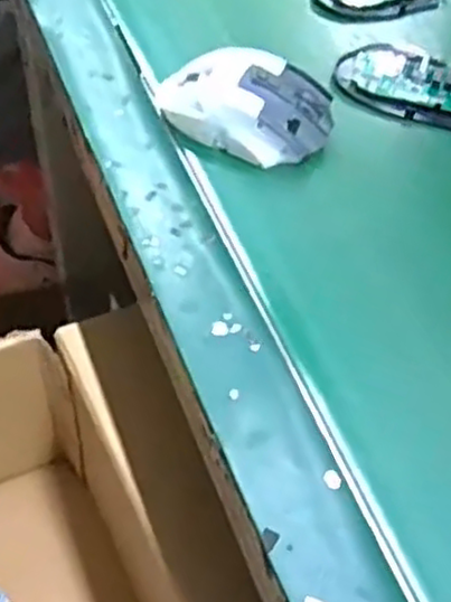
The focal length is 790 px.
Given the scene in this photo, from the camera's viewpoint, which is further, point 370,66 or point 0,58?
point 0,58

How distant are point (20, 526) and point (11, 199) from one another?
507 mm

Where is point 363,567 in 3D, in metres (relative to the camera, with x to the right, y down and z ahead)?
(0.064, 0.124, 0.359)

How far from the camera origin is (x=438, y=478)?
39.8 centimetres

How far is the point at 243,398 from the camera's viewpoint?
40.6 centimetres

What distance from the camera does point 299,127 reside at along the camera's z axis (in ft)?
1.662

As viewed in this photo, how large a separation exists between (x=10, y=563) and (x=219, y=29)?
478 millimetres

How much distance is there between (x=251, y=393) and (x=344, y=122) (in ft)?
0.719

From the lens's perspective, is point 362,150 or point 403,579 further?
point 362,150

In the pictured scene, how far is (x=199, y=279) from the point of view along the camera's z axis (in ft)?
1.475

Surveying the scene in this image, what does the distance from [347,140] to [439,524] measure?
0.861 feet

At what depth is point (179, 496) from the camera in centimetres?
51.7

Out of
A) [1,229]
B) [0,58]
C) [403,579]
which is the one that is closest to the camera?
[403,579]

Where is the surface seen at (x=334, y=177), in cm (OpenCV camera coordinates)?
(7.0, -7.9, 51.3)

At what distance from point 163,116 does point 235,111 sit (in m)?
0.056

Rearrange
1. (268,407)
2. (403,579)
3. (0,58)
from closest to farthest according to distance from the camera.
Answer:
1. (403,579)
2. (268,407)
3. (0,58)

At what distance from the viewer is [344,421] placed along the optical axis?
1.347ft

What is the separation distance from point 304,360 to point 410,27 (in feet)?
1.024

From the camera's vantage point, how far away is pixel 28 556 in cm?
68.8

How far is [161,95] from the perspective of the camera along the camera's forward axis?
53.9 cm

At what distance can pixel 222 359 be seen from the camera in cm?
41.8

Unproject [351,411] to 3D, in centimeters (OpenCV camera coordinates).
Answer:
(6.7, 5.9, 41.5)

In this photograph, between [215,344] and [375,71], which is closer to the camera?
[215,344]
